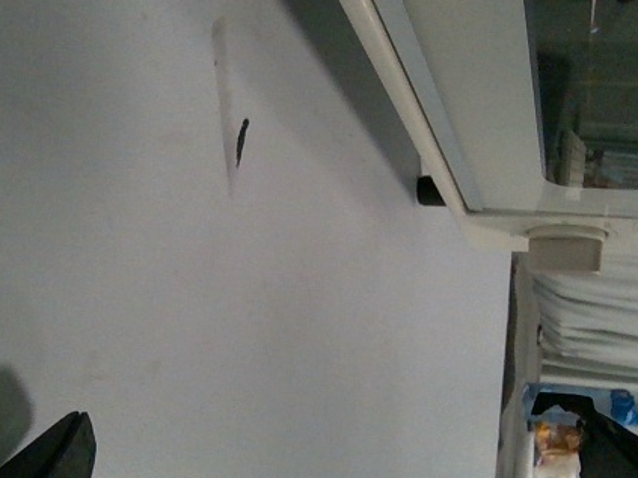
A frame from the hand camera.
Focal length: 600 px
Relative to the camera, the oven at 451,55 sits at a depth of 7 in.
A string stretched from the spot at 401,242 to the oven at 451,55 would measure 7 in.
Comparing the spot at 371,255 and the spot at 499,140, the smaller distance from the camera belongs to the spot at 499,140.
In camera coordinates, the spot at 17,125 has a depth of 4 in.
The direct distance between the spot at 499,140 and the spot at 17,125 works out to 7 in.
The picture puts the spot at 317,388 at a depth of 9 in.
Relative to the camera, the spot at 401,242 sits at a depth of 14 in.
